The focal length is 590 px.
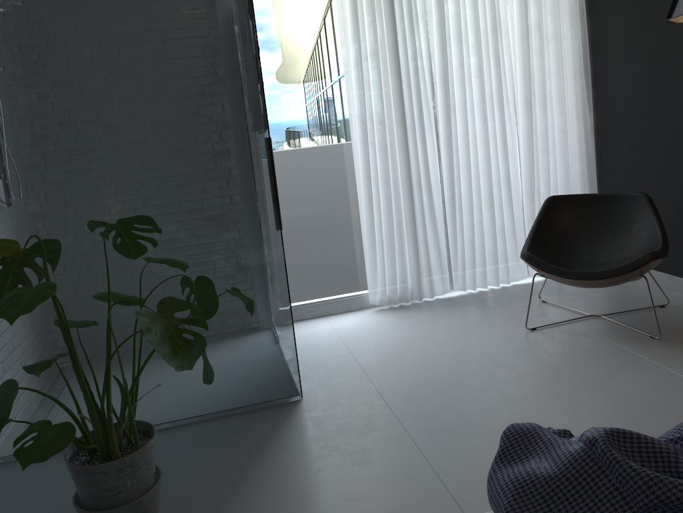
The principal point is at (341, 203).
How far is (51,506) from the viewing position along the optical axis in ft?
7.24

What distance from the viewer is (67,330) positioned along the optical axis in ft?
6.05

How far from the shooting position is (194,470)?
2341 millimetres

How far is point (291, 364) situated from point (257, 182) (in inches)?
35.0

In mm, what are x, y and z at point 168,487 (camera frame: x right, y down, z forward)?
(-660, 1079, 2246)

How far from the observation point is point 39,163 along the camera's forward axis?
2.50 meters

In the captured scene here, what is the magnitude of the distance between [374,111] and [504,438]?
2991 mm

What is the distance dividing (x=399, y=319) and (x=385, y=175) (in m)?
0.97

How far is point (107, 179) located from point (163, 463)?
3.99 feet

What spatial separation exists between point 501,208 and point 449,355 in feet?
4.67

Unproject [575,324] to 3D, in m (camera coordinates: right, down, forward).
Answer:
(1.36, 0.70, 3.42)

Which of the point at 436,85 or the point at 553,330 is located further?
the point at 436,85

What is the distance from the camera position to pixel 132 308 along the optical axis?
104 inches

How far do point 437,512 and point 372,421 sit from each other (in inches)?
26.4

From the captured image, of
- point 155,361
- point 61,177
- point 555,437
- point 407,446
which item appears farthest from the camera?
point 155,361

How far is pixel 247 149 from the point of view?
2.69 meters

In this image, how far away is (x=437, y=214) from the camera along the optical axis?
164 inches

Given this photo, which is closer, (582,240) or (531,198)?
(582,240)

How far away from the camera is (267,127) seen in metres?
2.71

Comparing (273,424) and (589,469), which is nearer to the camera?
(589,469)

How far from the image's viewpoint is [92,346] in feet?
8.60

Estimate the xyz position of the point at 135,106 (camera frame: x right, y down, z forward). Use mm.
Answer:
(-898, -423, 2563)

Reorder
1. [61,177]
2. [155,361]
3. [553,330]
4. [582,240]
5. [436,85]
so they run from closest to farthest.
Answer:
1. [61,177]
2. [155,361]
3. [553,330]
4. [582,240]
5. [436,85]
